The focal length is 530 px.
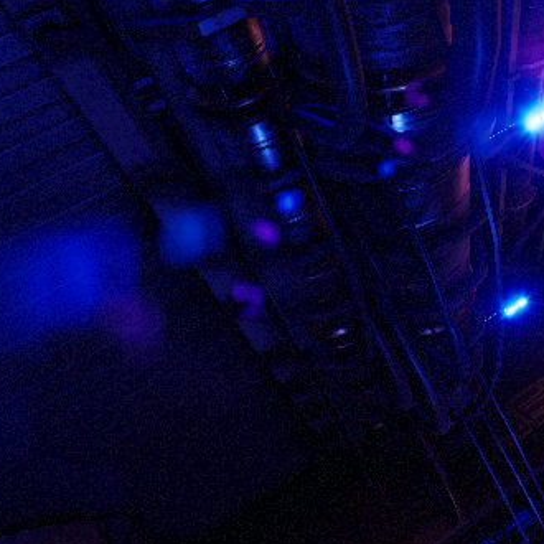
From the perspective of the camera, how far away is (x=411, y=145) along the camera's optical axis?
10.1 ft

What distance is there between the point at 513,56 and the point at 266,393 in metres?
8.82

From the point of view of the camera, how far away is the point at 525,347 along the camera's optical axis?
54.3ft

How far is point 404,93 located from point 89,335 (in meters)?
5.97

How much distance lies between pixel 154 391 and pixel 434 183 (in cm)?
669

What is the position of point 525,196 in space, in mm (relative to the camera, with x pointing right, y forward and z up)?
(7171, 13965, 2130)

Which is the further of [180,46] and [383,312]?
[383,312]

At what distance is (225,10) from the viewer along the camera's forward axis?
3.97 meters

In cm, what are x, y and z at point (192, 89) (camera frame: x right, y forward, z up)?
(-75, 493, 175)

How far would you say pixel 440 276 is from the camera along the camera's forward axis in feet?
23.5

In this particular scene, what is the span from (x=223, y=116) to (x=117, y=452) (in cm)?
810

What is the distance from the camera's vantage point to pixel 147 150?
5.92 m

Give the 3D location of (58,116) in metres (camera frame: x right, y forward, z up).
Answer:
(-2.19, 5.65, 1.67)

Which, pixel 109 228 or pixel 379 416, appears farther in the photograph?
pixel 379 416

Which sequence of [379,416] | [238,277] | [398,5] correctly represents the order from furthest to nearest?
[379,416] > [238,277] > [398,5]

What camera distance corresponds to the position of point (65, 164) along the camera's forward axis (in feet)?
20.0

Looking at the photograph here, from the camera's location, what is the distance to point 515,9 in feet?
28.4

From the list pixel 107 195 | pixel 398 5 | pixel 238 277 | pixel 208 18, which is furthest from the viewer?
pixel 238 277

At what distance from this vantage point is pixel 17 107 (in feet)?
17.8

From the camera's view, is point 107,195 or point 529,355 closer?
point 107,195

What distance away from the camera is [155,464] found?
1220cm

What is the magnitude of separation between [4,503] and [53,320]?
461 centimetres

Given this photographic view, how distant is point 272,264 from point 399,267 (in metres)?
1.68
